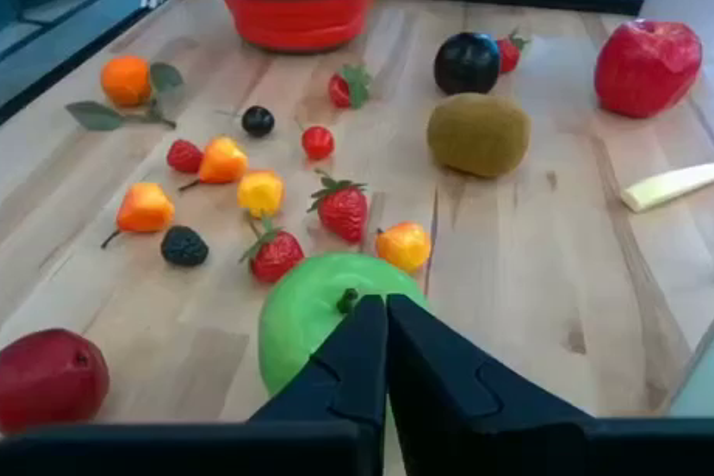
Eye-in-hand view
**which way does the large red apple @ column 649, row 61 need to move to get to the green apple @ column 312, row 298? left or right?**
left

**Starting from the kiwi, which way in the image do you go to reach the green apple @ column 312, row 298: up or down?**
down

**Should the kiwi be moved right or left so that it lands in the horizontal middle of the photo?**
left

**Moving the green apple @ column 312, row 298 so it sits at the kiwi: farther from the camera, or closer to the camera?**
farther

